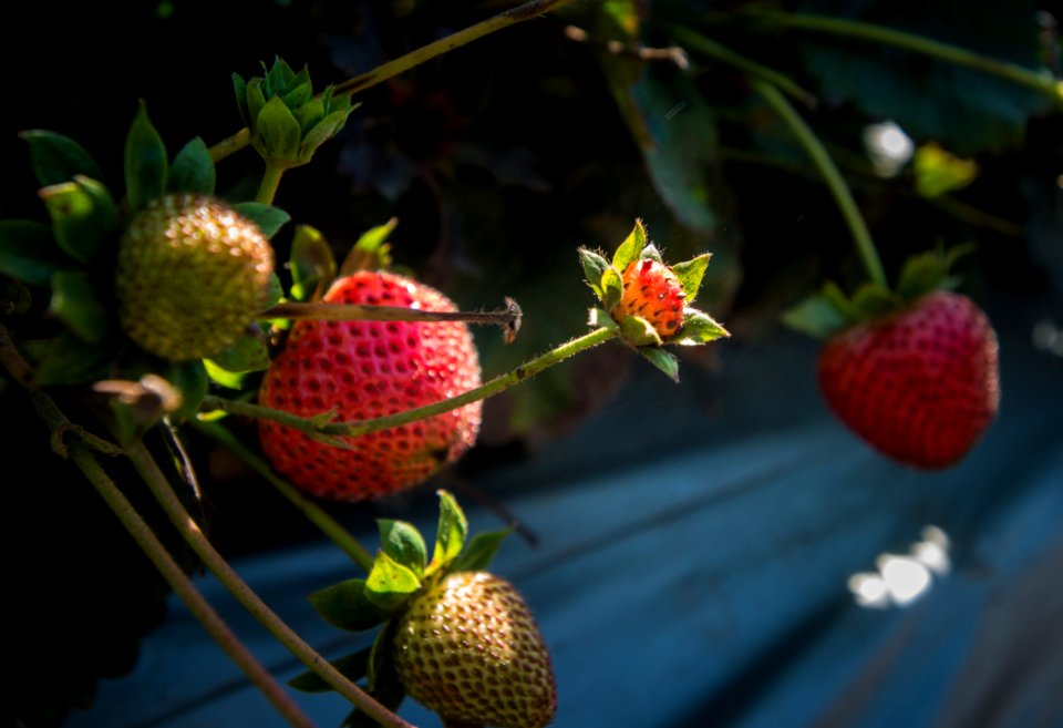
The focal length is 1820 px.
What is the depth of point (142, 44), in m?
0.40
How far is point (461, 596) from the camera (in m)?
0.34
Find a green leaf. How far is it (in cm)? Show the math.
Position in the image: (144, 162)
Edge pixels: (142, 206), (144, 105)
Size in pixels = √((144 − 142)² + (206 − 105)²) = 101 px
Real size ≈ 1.6 cm
Depth = focal length × real size ÷ size in pixels = 1820 × 1.6 ÷ 101 = 28.8 cm
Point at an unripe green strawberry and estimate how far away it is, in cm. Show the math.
Position in the image: (191, 276)
Edge pixels: (157, 354), (222, 203)
Size in pixels = √((222 − 157)² + (354 − 203)²) = 164 px
Real size ≈ 2.4 cm
Depth = focal length × real size ÷ size in pixels = 1820 × 2.4 ÷ 164 = 26.6 cm
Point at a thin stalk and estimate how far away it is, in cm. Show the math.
Position in the image: (416, 411)
Edge pixels: (200, 408), (616, 335)
Size in pixels = √((616 − 200)² + (408 − 335)²) = 422 px
Real size ≈ 6.6 cm
Depth = focal length × real size ÷ size in pixels = 1820 × 6.6 ÷ 422 = 28.5 cm
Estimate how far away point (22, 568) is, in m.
0.35
